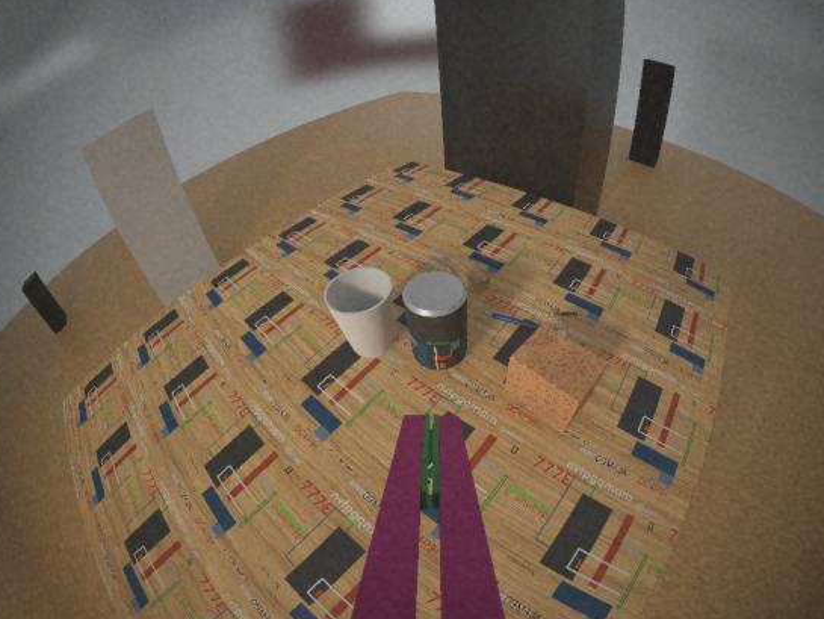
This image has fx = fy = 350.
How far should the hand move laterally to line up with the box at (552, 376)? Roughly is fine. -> right: 0.12 meters
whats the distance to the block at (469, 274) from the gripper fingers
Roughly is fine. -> 0.43 meters
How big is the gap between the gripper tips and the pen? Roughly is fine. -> 0.39 meters
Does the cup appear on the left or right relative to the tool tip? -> left
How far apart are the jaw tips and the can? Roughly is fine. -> 0.26 meters
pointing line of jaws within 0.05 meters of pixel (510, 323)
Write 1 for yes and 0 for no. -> 0
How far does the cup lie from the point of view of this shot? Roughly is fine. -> 0.48 meters
